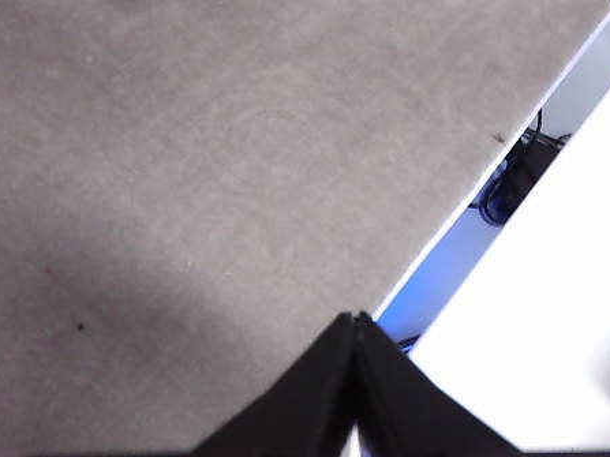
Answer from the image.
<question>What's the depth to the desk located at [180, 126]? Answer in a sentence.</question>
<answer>From where the picture was taken, the desk located at [180, 126] is about 37.8 centimeters away.</answer>
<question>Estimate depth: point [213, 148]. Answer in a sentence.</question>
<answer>In camera coordinates, point [213, 148] has a depth of 37.4 centimeters.</answer>
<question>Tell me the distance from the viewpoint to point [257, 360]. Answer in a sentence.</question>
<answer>The depth of point [257, 360] is 32.5 centimeters.</answer>
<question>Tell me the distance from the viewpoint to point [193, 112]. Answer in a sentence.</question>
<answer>The camera sees point [193, 112] at a depth of 38.3 centimeters.</answer>
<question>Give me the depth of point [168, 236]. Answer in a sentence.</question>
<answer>Point [168, 236] appears at a camera distance of 34.9 centimeters.</answer>
